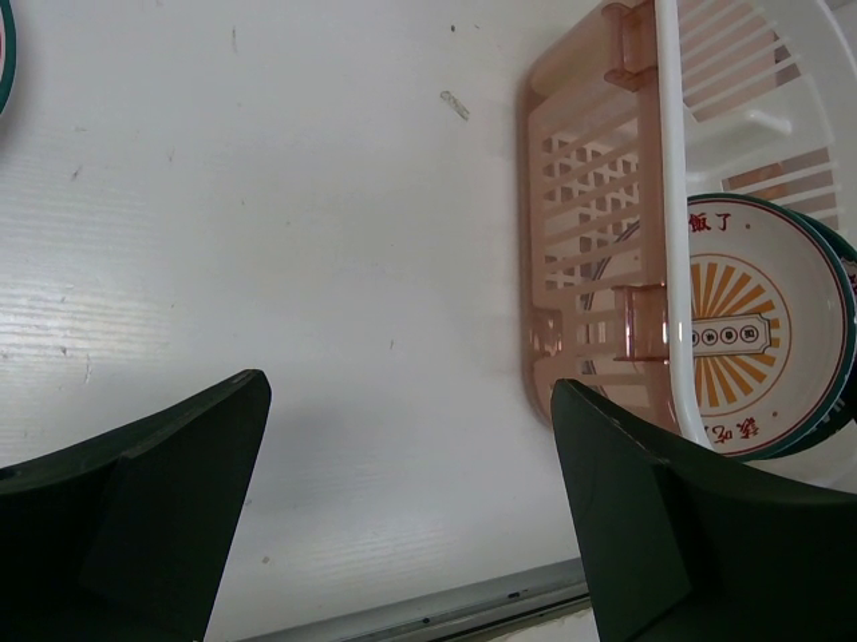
> The small round white blue-rimmed plate at (774, 331), relative to the gripper: left side or right side? Tell me briefly.
The small round white blue-rimmed plate at (774, 331)? right.
> How far must I push the gripper forward so the fingertips line up with the small round white blue-rimmed plate at (774, 331)? No need to be exact. Tell me briefly.
It's 143 millimetres.
